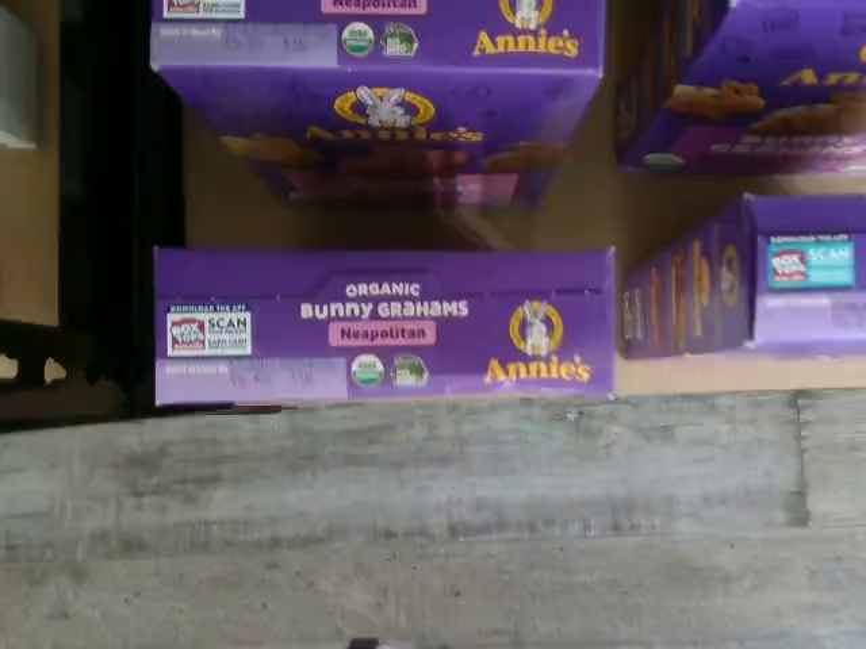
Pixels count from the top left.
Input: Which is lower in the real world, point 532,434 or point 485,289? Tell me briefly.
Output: Point 532,434 is lower.
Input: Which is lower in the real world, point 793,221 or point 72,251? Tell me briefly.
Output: It's point 72,251.
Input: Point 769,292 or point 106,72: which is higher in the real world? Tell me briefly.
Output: It's point 769,292.
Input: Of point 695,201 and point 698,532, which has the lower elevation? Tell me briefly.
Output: Point 698,532 is lower.
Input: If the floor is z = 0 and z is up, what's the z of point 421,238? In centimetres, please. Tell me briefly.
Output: Its height is 7.4 centimeters.
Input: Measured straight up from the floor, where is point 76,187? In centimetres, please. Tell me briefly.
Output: Its height is 14.0 centimeters.
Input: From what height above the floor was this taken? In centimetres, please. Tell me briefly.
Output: It's 51.2 centimeters up.
